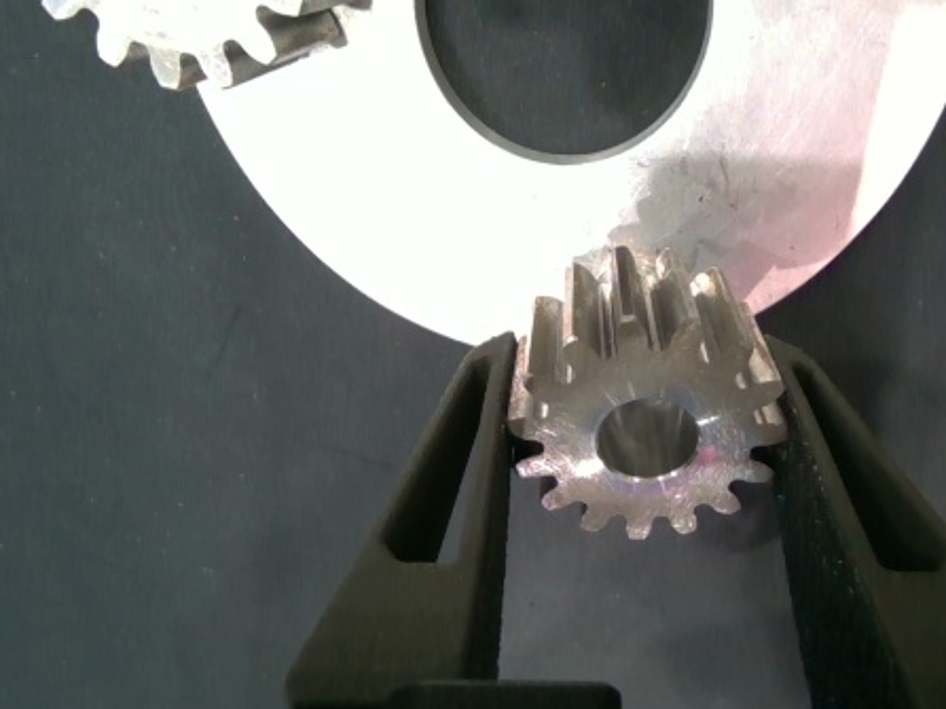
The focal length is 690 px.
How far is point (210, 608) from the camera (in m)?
0.219
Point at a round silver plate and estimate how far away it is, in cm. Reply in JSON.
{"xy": [447, 219], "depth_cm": 14.0}
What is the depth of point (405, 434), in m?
0.177
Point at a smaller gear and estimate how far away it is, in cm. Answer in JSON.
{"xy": [646, 379], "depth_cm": 9.9}
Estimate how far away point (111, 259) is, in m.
0.154
